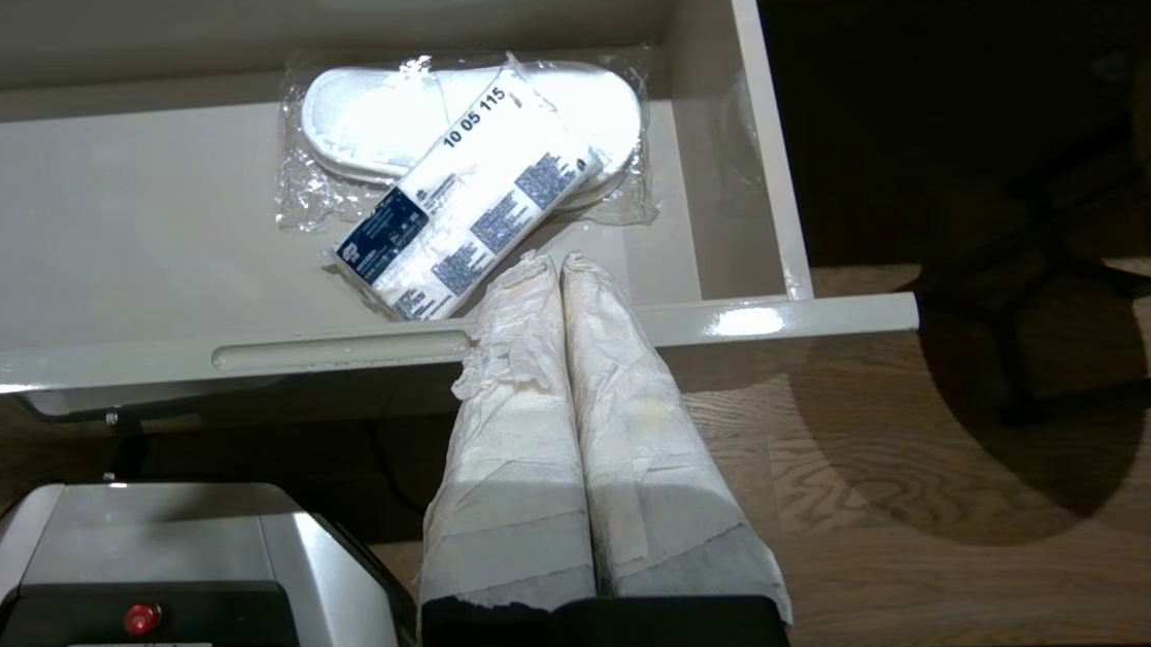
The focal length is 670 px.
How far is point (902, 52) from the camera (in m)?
1.021
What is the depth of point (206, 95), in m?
0.578
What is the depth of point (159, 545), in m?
0.621
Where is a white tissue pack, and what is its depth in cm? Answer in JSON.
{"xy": [509, 162], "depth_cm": 48.6}
